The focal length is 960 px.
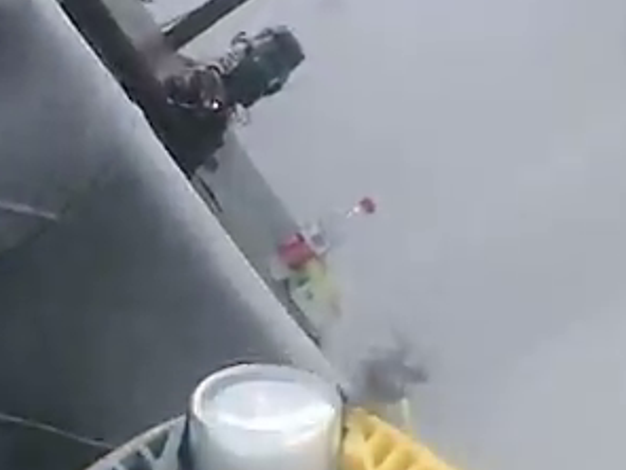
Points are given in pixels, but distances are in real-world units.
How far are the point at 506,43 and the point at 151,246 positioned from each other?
1.81 metres

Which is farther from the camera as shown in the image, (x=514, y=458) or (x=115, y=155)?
(x=514, y=458)

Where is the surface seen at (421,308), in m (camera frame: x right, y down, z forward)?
(0.216, 0.144, 1.889)

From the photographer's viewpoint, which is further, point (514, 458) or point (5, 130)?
point (514, 458)

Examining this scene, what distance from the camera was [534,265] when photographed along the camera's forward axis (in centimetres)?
181.3

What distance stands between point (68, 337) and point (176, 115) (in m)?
0.85

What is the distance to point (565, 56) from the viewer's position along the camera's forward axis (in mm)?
2123

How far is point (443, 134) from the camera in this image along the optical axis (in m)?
2.15

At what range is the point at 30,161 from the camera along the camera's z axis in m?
0.42

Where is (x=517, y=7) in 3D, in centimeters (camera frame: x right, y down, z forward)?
(44.5, -49.4, 212.2)

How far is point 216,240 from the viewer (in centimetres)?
44.9

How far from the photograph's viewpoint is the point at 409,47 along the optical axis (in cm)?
214.3

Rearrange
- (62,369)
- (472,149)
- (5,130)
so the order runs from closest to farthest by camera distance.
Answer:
(5,130) < (62,369) < (472,149)

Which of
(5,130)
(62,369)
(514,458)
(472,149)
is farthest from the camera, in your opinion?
(472,149)

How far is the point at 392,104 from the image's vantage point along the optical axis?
2160 millimetres

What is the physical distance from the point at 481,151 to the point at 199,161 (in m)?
0.99

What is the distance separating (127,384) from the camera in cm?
48.3

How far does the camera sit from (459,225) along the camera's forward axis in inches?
84.42

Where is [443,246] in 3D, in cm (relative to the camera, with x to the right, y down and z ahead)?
(29.2, 2.6, 214.8)

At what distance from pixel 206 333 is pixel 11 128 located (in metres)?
0.13

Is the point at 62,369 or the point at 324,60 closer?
the point at 62,369

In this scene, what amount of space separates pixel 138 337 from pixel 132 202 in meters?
0.07

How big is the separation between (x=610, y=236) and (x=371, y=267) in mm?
575
